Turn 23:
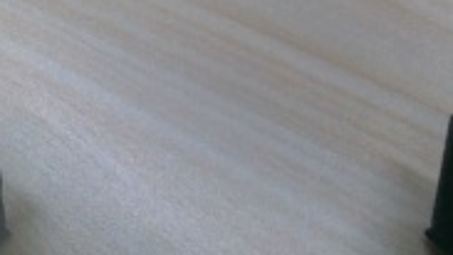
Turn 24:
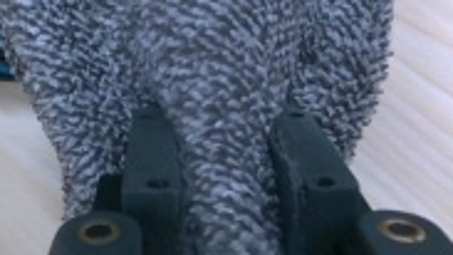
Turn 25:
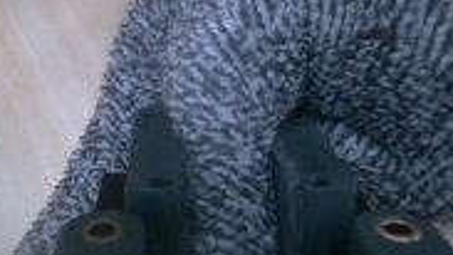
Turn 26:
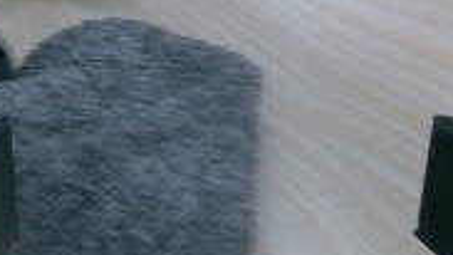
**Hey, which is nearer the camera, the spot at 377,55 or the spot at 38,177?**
The spot at 38,177

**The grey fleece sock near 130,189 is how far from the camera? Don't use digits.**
Eleven centimetres

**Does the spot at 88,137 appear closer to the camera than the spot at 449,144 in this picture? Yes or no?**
No

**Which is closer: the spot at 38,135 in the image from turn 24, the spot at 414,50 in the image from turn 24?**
The spot at 38,135 in the image from turn 24

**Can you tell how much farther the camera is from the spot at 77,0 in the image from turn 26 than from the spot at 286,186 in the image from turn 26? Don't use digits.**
Five centimetres

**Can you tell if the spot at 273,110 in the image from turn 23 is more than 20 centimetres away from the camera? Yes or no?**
No

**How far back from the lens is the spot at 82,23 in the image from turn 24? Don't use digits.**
Nine centimetres

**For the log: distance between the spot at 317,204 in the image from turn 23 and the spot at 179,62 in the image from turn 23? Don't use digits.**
Four centimetres

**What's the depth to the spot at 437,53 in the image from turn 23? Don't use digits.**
Thirteen centimetres

